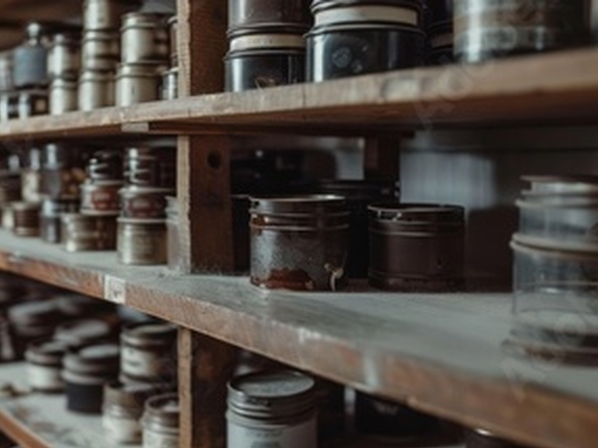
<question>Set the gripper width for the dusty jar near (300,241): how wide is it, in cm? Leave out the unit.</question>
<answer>8.2</answer>
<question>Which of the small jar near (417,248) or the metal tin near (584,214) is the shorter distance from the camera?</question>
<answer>metal tin</answer>
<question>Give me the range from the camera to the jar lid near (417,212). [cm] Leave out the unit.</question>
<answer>106.3</answer>
